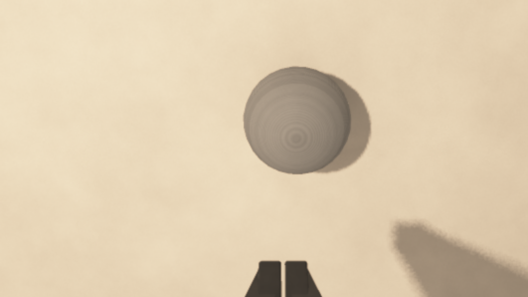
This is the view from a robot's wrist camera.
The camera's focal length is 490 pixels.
Query: What's the sideways correction so the jaws line up with the spot at [353, 1]?
Result: Right: 1.5 inches
Query: What's the sideways correction so the jaws line up with the ball?
Result: Right: 0.3 inches
Query: What's the sideways correction so the jaws line up with the spot at [60, 147]?
Result: Left: 5.4 inches
Query: What's the sideways correction so the jaws line up with the spot at [388, 168]?
Result: Right: 2.5 inches
Query: remaining fingertip advance to the ball?
Result: 3.8 inches
Query: Need depth of the spot at [353, 1] from the camera.
Result: 10.5 inches
